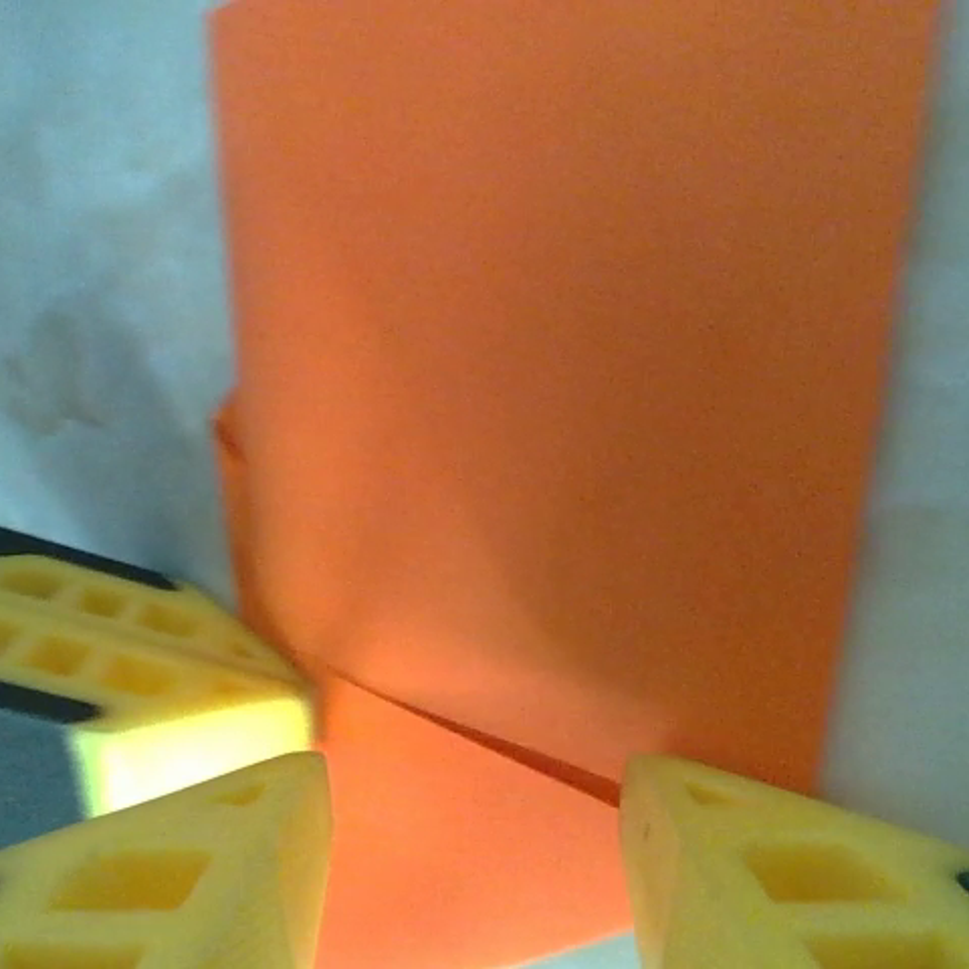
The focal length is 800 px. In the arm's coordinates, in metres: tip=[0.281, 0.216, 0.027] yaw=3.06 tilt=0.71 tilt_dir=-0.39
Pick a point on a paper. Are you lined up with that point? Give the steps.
Paper: at (574, 364)
Where the gripper would land if lowered straight down: (563, 728)
Offset right in the image ≈ 0.000 m
Offset up in the image ≈ 0.048 m
Image right, in the arm's axes = (cos(yaw), sin(yaw)) = (cos(3.06), sin(3.06)) = (-0.997, 0.082)
Image up, in the arm's axes = (-sin(yaw), cos(yaw)) = (-0.082, -0.997)
Move = offset right × image right + offset up × image up = 0.000 × (-0.997, 0.082) + 0.048 × (-0.082, -0.997) = (-0.004, -0.048) m
Goal = tip + move = (0.281, 0.216) + (-0.004, -0.048) = (0.277, 0.168) m
Length of the move = √((-0.004)² + (-0.048)²) = 0.048 m
Lined up (within 0.02 m)? 0.048 ≥ 0.02, so no
